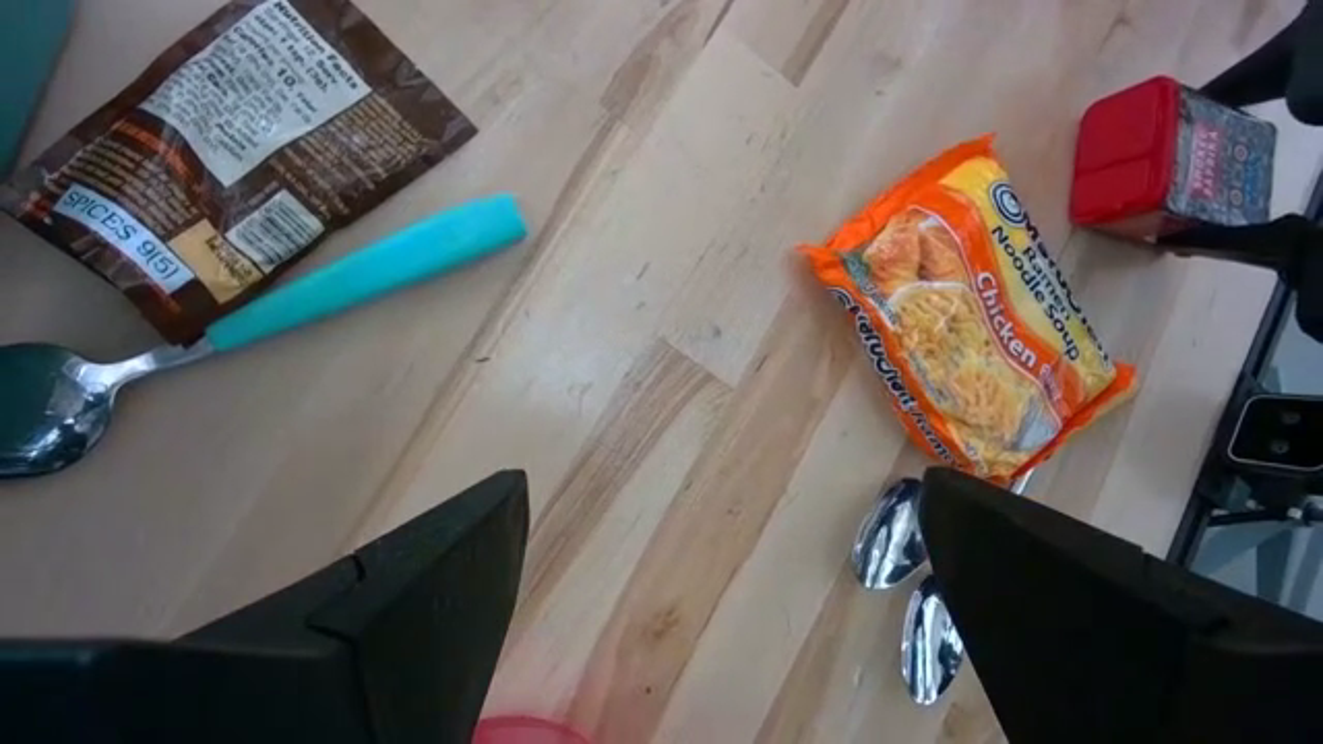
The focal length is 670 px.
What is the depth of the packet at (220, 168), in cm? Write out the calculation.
Real span ≈ 12.0 cm
Endpoints: (93, 267), (387, 40)
Apparent span = √((387 − 93)² + (267 − 40)²) = 371 px
Depth = focal length × real span / apparent span = 670 × 12.0 / 371 = 21.7 cm
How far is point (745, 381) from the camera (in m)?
0.28
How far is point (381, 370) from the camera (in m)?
0.24
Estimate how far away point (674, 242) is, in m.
0.27
